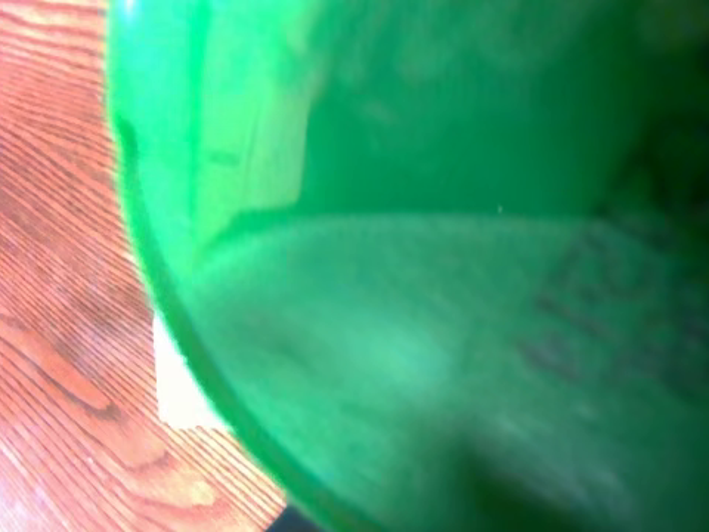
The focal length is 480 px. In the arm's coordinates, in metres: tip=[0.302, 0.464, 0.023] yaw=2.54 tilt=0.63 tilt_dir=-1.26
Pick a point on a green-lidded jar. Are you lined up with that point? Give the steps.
Green-lidded jar: pixel (488, 204)
Spot straight below the gripper: (441, 393)
Error right in the image ≈ 0.012 m
Error up in the image ≈ 0.047 m
Image right, in the arm's axes = (cos(yaw), sin(yaw)) = (cos(2.54), sin(2.54)) = (-0.824, 0.566)
Image up, in the arm's axes = (-sin(yaw), cos(yaw)) = (-0.566, -0.824)
Move = error right × image right + error up × image up = 0.012 × (-0.824, 0.566) + 0.047 × (-0.566, -0.824) = (-0.036, -0.032) m
New position = tip + move = (0.302, 0.464) + (-0.036, -0.032) = (0.266, 0.432) m
Length of the move = √((-0.036)² + (-0.032)²) = 0.048 m
Lined up (within 0.02 m)? 0.048 ≥ 0.02, so no
